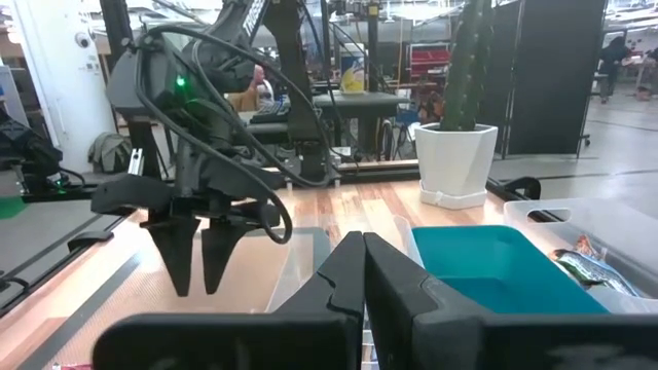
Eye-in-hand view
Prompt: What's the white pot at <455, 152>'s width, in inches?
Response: Approximately 5 in.

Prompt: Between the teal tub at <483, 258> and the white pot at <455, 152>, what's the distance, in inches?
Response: Around 9 in, point to point.

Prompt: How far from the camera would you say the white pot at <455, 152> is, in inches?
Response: Roughly 23 in.

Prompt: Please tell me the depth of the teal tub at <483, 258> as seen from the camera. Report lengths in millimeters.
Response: Its depth is about 404 mm.

